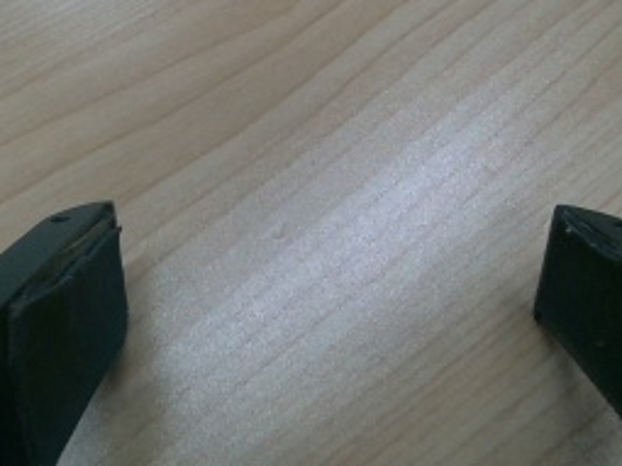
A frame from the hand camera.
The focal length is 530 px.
[request] Please determine whether pixel 137,254 is closer to the camera than pixel 581,250.
1: Yes 2: No
[reply] 2: No
[request] Can you estimate how far pixel 98,196 is from pixel 137,254?
[reply] 1.7 centimeters
[request] Could you check which is nearer to the camera, pixel 550,57 or pixel 435,242?
1: pixel 435,242 2: pixel 550,57
[reply] 1: pixel 435,242
[request] How far off is pixel 98,196 from whoever took this picture?
1: 7.3 centimeters 2: 11.2 centimeters
[reply] 2: 11.2 centimeters
